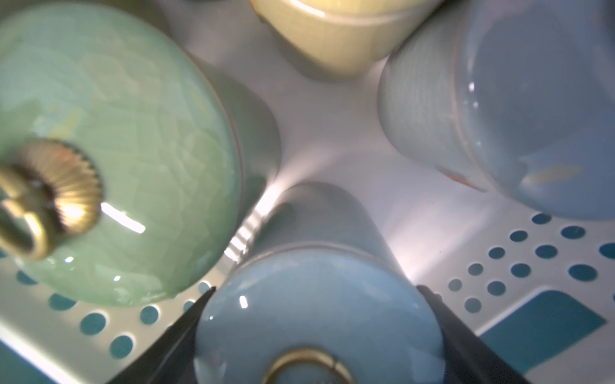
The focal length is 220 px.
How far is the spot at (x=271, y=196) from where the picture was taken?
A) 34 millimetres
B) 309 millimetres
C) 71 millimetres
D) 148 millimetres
D)
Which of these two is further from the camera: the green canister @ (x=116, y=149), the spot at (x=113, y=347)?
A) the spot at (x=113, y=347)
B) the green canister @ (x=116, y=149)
A)
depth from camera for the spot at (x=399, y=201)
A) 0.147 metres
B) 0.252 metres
A)
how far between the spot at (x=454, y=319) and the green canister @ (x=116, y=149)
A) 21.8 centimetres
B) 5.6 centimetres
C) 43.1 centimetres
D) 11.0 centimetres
D)
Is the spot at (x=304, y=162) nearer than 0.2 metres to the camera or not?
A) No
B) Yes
B)
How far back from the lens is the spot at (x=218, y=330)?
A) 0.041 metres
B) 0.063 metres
B)
